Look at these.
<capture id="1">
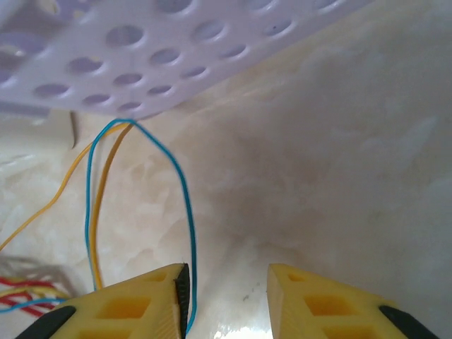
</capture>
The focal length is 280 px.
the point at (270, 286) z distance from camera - 3 in
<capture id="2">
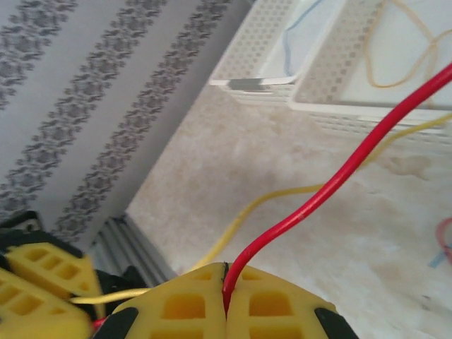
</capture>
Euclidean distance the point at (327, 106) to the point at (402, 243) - 6 in
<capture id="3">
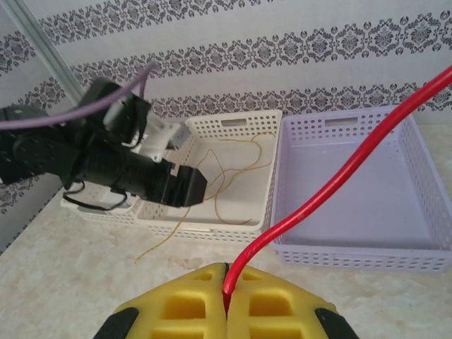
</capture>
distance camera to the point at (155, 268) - 21 in
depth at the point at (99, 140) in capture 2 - 26 in
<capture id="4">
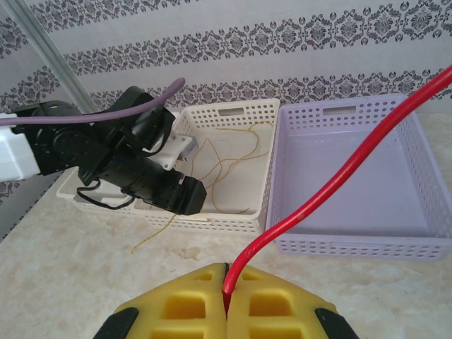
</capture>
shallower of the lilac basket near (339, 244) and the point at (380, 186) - the lilac basket near (339, 244)
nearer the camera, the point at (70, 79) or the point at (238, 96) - the point at (238, 96)
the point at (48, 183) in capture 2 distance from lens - 24 in
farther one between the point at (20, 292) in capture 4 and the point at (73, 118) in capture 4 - the point at (20, 292) in capture 4
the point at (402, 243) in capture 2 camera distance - 10 in
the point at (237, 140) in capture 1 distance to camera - 4 in
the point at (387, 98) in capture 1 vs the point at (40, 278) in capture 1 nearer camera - the point at (387, 98) in capture 1
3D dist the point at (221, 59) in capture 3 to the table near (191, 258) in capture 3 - 18 in
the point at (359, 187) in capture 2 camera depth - 13 in
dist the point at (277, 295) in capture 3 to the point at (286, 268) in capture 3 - 17 in
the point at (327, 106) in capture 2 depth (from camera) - 12 in
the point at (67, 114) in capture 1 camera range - 6 in
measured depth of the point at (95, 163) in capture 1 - 6 in
